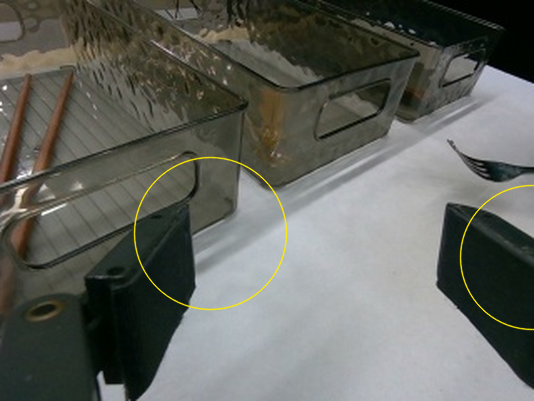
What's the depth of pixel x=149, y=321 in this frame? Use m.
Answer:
approximately 0.072m
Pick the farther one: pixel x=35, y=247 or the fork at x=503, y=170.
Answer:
the fork at x=503, y=170
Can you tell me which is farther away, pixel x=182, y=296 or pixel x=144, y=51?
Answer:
pixel x=144, y=51
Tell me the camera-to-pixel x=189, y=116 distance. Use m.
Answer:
approximately 0.236m
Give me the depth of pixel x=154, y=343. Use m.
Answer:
approximately 0.075m
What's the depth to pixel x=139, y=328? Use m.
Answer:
approximately 0.068m
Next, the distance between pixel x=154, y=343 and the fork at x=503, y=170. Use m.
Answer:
approximately 0.281m
